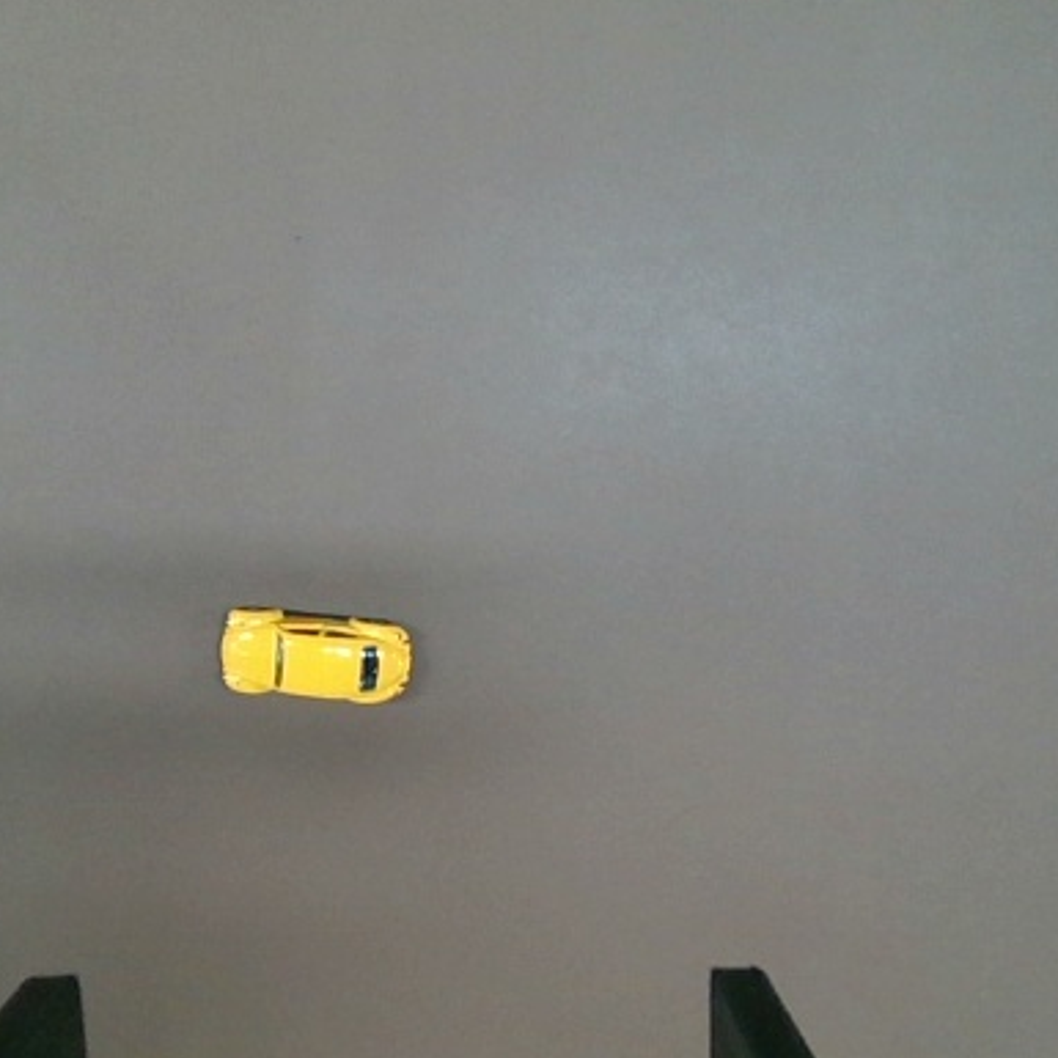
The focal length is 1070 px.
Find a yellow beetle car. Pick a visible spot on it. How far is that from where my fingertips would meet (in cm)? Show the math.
Where the fingertips would meet: pixel (400, 987), depth ≈ 16.4 cm
Yellow beetle car: pixel (339, 658), depth ≈ 56.9 cm
Ahead = object depth - fingertip depth = 56.9 - 16.4 = 40.5 cm
Right of the fingertips ≈ -5.9 cm
Down from the fingertips ≈ -2.9 cm
Total distance = sqrt(ahead^2 + right^2 + down^2) = sqrt(40.5^2 + (-5.9)^2 + (-2.9)^2) = 41.0 cm
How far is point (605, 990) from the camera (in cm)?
63.5
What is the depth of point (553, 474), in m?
0.592
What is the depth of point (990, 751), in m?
0.603
